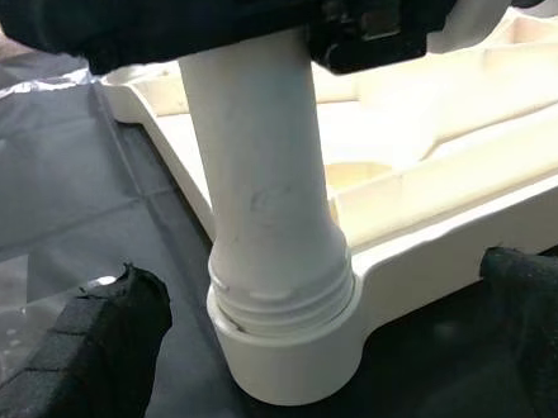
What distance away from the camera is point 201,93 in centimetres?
13.1

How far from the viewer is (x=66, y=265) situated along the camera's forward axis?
0.294m

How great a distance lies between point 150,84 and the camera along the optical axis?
1.454 feet

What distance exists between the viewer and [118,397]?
79mm

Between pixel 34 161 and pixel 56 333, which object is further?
pixel 34 161

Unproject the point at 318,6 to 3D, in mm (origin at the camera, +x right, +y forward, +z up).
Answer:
(8, 105, 41)

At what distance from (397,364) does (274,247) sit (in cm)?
8.2

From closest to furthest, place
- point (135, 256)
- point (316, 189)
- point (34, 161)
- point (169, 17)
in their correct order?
point (169, 17) < point (316, 189) < point (135, 256) < point (34, 161)

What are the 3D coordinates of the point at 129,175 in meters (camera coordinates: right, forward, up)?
(-0.108, 0.376, 0.024)

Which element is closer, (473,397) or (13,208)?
(473,397)

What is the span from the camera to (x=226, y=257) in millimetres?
163

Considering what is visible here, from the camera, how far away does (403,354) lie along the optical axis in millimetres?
201

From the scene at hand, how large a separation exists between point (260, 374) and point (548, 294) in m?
0.118

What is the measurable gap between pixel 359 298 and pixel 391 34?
9.3 cm

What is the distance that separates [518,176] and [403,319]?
0.087 metres

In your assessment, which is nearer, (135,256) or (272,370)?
(272,370)

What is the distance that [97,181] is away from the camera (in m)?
0.375

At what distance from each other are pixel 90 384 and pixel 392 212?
0.164 metres

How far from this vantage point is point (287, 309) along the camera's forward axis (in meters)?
0.160

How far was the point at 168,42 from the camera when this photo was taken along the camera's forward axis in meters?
0.100

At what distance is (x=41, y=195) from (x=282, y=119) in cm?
29.3

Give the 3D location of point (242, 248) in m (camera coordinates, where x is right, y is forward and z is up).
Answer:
(-0.011, 0.156, -0.012)

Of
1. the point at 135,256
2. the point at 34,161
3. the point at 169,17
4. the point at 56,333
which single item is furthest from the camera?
the point at 34,161
